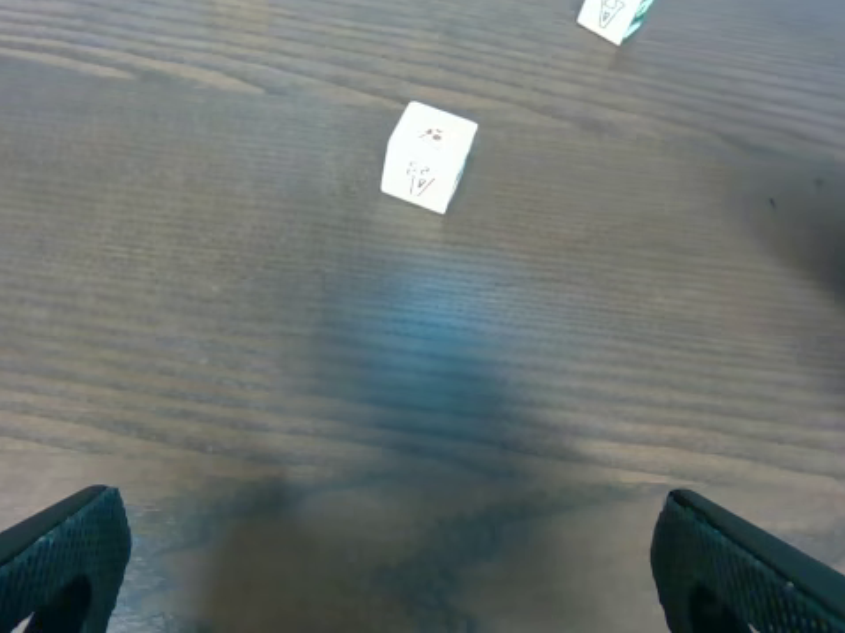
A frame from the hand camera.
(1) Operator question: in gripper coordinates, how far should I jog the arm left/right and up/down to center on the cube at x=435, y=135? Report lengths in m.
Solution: right 0.020m, up 0.036m
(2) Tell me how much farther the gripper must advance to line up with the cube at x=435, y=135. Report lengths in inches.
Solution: 6.7in
